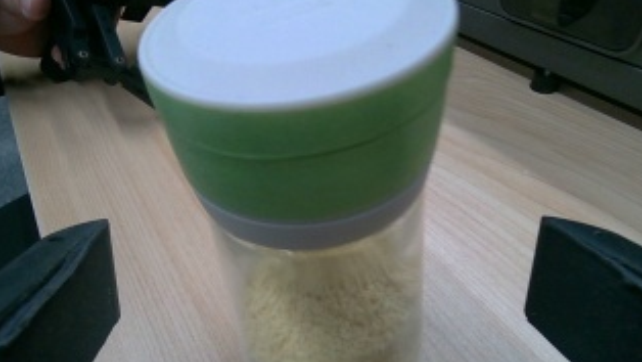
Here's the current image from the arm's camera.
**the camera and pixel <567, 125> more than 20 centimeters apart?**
yes

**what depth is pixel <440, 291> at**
17.6 centimeters

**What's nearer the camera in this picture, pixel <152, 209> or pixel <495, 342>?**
pixel <495, 342>

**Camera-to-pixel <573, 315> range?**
8.4 centimeters

